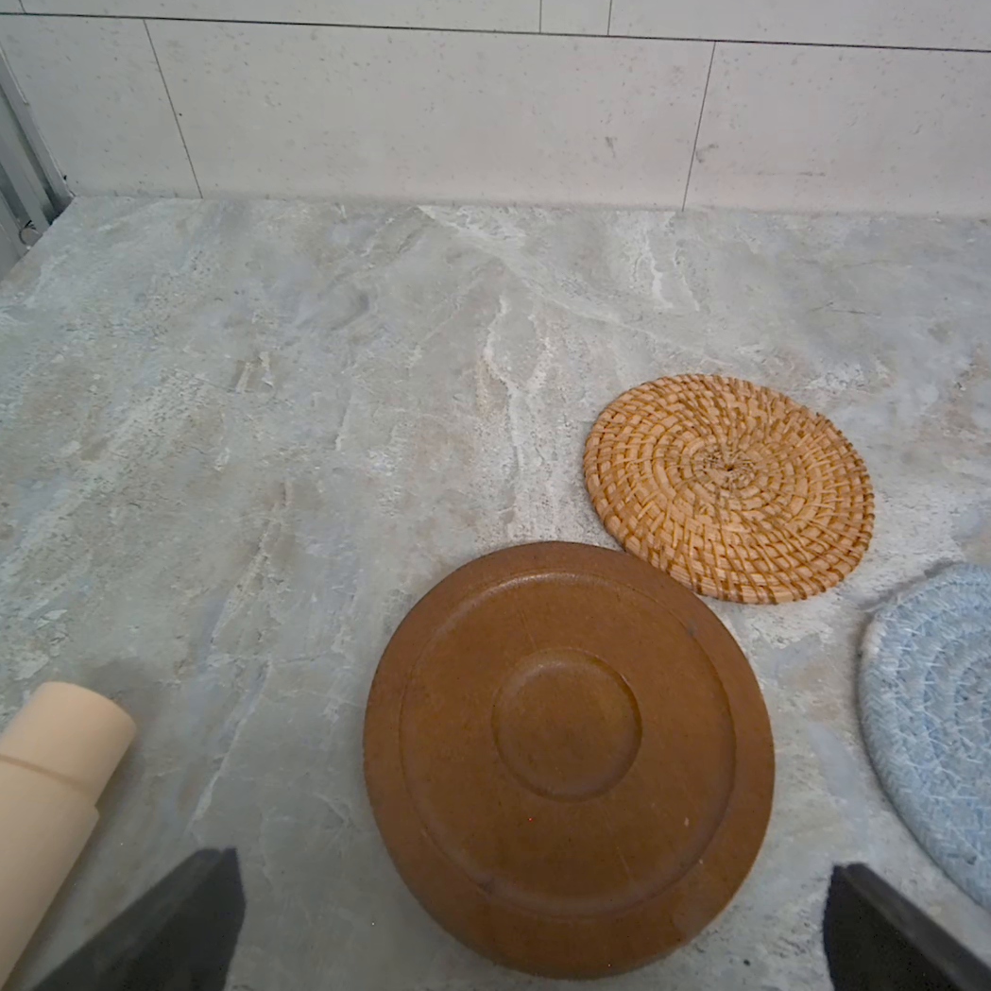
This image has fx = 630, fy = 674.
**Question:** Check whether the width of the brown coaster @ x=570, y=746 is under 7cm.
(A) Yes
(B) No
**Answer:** (B)

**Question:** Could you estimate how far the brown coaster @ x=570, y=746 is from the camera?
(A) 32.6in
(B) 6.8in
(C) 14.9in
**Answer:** (B)

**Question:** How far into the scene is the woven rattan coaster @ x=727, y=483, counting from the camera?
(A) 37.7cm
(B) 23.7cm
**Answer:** (B)

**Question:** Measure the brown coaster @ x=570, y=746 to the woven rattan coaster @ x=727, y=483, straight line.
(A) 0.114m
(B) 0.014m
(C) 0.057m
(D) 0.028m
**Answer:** (A)

